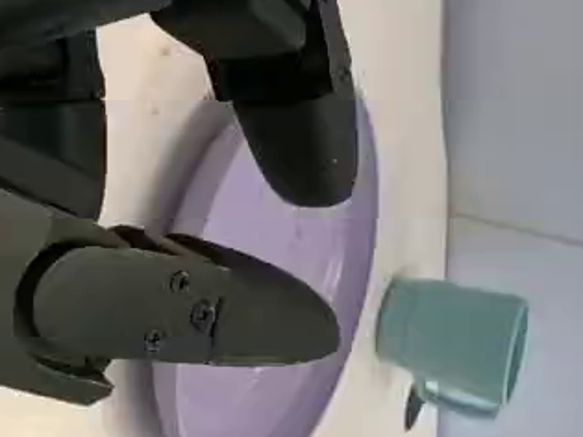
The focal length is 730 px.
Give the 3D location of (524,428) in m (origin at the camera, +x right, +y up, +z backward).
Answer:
(0.228, -0.207, -0.757)

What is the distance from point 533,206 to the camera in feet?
2.06

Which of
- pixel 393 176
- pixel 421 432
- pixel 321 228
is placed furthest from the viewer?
pixel 421 432

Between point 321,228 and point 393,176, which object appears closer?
point 321,228

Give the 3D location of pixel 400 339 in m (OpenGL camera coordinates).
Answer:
(0.079, -0.089, -0.554)

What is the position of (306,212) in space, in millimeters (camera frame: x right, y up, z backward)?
(7, 4, -391)

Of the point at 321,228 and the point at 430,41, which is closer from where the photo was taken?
the point at 321,228

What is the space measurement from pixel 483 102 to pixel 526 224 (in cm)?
11.5

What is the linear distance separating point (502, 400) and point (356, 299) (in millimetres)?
161

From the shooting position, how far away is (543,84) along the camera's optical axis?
1.865 ft

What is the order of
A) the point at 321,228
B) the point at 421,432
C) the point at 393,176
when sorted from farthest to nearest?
the point at 421,432, the point at 393,176, the point at 321,228

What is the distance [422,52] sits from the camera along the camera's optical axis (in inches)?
21.57

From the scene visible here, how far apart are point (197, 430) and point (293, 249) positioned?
0.11m

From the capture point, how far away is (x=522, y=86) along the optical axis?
57.9 centimetres

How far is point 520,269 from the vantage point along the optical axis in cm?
66.7

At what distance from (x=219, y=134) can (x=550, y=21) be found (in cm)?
33.4

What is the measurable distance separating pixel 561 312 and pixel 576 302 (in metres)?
0.02

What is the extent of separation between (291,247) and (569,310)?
371mm

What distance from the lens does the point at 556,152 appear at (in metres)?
0.59

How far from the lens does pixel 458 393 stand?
1.865 feet

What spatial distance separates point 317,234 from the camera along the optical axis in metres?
0.41

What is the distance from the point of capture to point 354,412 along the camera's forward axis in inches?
21.63
